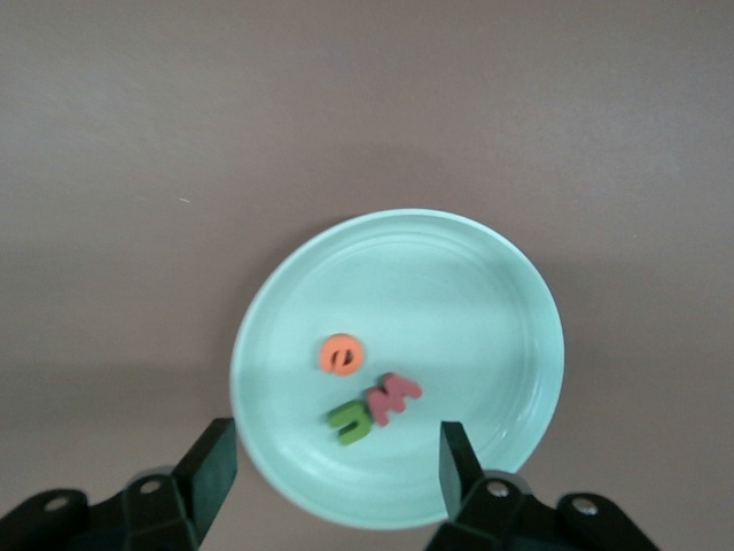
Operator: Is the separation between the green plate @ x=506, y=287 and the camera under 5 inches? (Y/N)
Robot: N.
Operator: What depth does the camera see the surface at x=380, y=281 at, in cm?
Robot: About 26.8 centimeters from the camera.
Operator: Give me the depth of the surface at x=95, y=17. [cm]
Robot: It's about 22.7 centimeters away.
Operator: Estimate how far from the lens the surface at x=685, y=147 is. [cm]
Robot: It's 28.5 centimeters away.
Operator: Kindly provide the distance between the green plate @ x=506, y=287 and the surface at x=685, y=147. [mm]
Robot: Close to 152 millimeters.
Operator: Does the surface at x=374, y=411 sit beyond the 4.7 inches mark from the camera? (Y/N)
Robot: Y.
